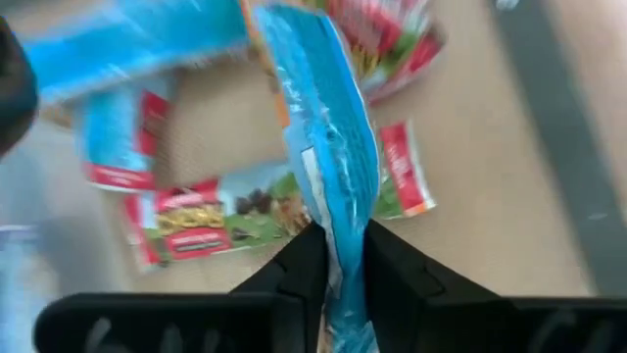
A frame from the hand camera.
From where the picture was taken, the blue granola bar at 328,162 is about 8.9 centimetres away.
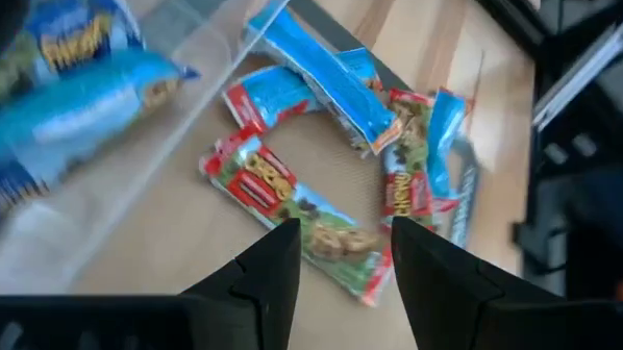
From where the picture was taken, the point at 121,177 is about 17.7 centimetres away.
